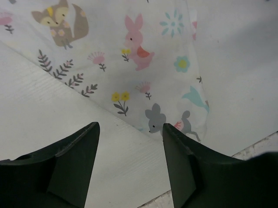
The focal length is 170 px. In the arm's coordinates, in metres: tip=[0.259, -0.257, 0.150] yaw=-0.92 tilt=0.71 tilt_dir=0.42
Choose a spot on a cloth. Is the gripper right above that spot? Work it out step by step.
Cloth: pixel (143, 56)
Going straight down, the gripper lands at: (118, 101)
Gap right in the picture ~ 0.039 m
Gap up in the picture ~ 0.070 m
Picture right, in the arm's axes = (cos(yaw), sin(yaw)) = (cos(-0.92), sin(-0.92)) = (0.606, -0.796)
Picture up, in the arm's axes = (-sin(yaw), cos(yaw)) = (0.796, 0.606)
Move = gap right * picture right + gap up * picture up = 0.039 * (0.606, -0.796) + 0.070 * (0.796, 0.606) = (0.079, 0.011) m
Goal = tip + move = (0.259, -0.257) + (0.079, 0.011) = (0.338, -0.246) m
Distance to move = sqrt(0.079**2 + 0.011**2) = 0.080 m
Lined up (within 0.02 m)? 0.080 >= 0.02, so no
